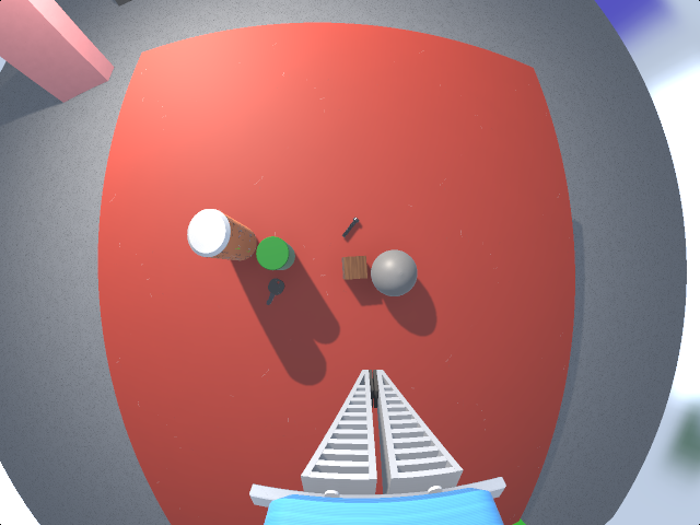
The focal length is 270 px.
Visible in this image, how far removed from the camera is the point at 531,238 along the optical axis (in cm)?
45.3

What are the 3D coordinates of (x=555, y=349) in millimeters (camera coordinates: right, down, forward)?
(452, 192, 458)

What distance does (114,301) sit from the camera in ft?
1.186

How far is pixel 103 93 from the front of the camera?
0.881 metres

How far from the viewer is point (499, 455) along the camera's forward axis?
17.32 inches

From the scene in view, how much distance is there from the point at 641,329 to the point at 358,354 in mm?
2642

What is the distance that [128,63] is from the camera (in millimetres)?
899

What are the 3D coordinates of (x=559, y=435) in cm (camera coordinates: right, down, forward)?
(138.3, 114.4, 115.0)

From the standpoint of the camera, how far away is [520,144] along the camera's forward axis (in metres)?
0.458

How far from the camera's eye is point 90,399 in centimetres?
84.5

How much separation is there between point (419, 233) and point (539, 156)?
35.9 cm

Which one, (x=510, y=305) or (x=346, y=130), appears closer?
(x=346, y=130)

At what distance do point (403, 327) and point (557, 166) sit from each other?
1.677ft

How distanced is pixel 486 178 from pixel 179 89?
61.6cm

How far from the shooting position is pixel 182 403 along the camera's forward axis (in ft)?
1.222

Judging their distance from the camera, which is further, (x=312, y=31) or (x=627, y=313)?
(x=627, y=313)

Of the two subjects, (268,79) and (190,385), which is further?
(268,79)
